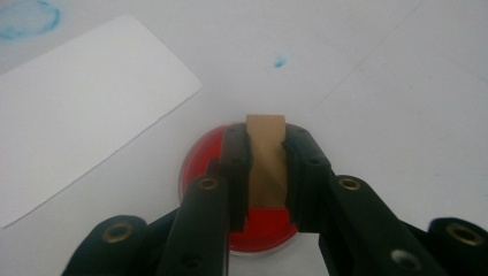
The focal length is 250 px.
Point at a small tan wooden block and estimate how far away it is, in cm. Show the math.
Position in the image: (266, 125)
Edges: (265, 115), (267, 207)
Apparent span = sqrt((267 - 265)**2 + (207 - 115)**2) = 92 px
Actual span ~ 4.0 cm
Depth = focal length * actual span / apparent span = 250 * 4.0 / 92 = 10.9 cm
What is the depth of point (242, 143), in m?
0.093
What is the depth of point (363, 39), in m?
0.222
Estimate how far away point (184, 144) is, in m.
0.166
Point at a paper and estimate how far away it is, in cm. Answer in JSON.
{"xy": [85, 96], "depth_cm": 17.5}
